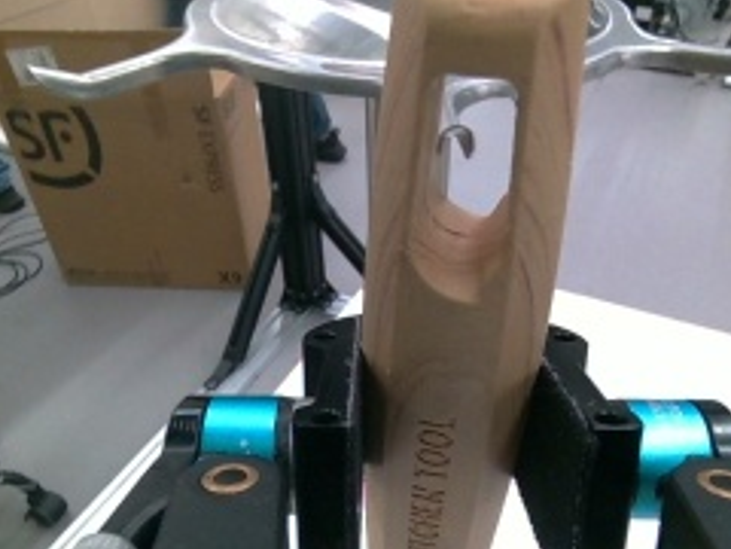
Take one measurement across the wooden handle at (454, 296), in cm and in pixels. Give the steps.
Actual size ≈ 2.3 cm
Edges: (367, 286), (546, 308)
Size in the image = √((546 − 367)² + (308 − 286)²) = 180 px
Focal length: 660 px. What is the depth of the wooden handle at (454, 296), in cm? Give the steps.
Depth = focal length × actual size ÷ size in the image = 660 × 2.3 ÷ 180 = 8.4 cm
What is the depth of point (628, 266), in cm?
177.8
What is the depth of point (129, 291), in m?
1.75
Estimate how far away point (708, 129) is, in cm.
241.4
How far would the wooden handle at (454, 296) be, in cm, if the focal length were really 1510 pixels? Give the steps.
Depth = focal length × actual size ÷ size in the image = 1510 × 2.3 ÷ 180 = 19.3 cm
